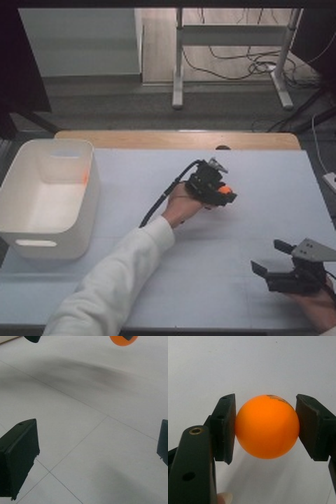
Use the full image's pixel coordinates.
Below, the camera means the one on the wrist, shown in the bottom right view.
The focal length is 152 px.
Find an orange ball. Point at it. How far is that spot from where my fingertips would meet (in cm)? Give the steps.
Where the fingertips would meet: at (262, 413), depth ≈ 10.8 cm
Orange ball: at (266, 427), depth ≈ 8.2 cm
Ahead = object depth − fingertip depth = 8.2 − 10.8 = -2.6 cm
Right of the fingertips ≈ 0.1 cm
Down from the fingertips ≈ 0.9 cm
Distance = √(ahead² + right² + down²) = √((-2.6)² + 0.1² + 0.9²) = 2.8 cm
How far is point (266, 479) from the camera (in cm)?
14.6
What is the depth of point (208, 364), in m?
0.20
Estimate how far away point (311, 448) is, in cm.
8.7
